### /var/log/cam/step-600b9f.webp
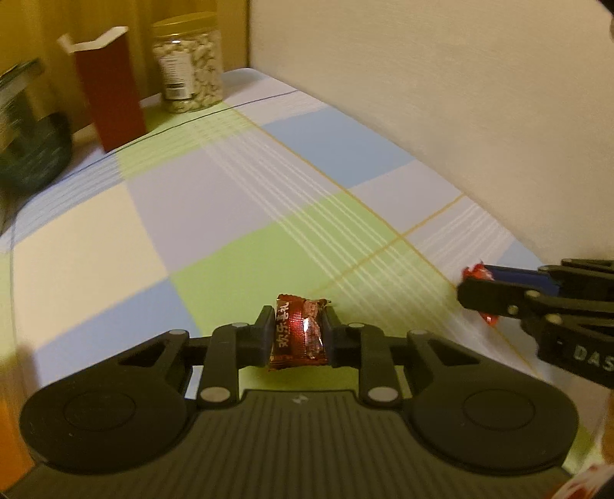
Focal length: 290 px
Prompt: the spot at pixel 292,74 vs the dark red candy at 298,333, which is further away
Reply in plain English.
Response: I think the spot at pixel 292,74.

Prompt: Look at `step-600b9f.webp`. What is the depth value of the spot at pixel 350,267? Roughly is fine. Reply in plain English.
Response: Maybe 213 millimeters.

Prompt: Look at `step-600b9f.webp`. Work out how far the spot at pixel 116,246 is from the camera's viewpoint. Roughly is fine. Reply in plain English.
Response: That's 211 millimeters.

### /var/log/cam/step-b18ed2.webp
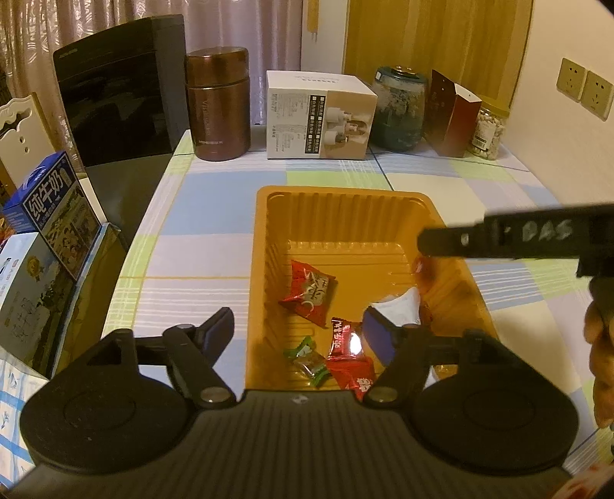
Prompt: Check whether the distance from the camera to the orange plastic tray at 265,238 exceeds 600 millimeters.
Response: No

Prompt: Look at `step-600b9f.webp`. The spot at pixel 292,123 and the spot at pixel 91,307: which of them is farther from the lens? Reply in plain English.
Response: It's the spot at pixel 292,123.

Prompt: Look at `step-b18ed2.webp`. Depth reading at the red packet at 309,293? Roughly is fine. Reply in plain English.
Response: 265 millimeters or so.

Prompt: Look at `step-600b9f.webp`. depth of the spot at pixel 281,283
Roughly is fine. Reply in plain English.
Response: 202 millimeters or so.

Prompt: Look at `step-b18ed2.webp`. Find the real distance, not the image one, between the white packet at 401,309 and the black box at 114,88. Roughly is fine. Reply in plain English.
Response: About 748 millimeters, straight-line.

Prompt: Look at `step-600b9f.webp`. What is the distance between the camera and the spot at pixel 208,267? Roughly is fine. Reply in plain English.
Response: Around 206 millimeters.

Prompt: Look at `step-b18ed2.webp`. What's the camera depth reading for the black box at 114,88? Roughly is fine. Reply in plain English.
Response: About 516 millimeters.

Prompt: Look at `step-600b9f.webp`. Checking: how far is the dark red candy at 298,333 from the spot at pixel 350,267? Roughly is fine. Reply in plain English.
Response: Just about 90 millimeters.

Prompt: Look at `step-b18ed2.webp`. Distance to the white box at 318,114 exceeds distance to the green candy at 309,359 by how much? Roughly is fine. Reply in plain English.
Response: The white box at 318,114 is 203 millimeters farther back.

